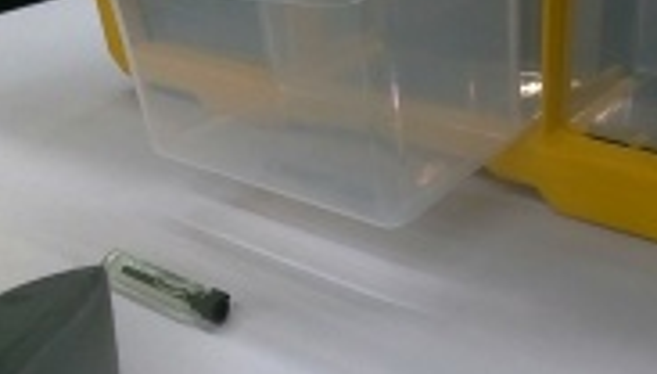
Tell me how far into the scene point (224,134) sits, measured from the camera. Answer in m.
0.259

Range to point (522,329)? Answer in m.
0.214

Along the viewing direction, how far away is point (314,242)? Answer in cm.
27.1

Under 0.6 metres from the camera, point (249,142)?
Yes.

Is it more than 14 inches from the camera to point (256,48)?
No.

